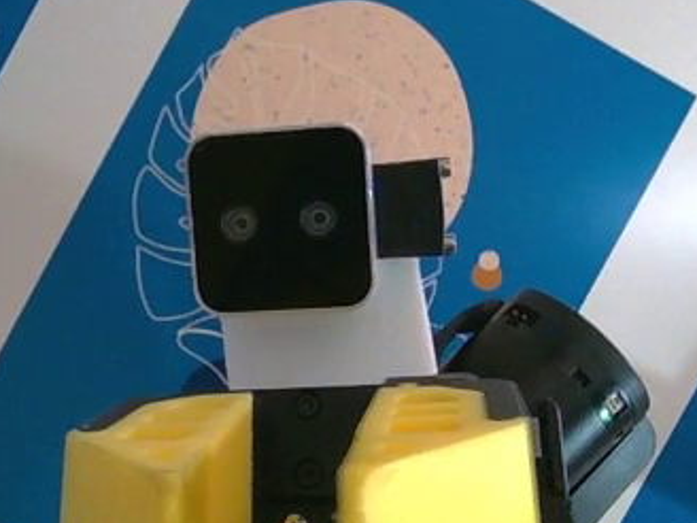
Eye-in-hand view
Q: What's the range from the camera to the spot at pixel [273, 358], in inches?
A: ~7.8 inches
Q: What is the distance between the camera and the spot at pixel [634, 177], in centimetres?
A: ~72.8 centimetres
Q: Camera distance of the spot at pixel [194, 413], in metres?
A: ~0.147 metres
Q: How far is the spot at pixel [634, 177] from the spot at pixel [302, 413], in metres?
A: ~0.612 metres
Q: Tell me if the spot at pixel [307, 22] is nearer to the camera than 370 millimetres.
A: Nope
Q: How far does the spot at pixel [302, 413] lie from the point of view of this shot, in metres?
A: ~0.181 metres
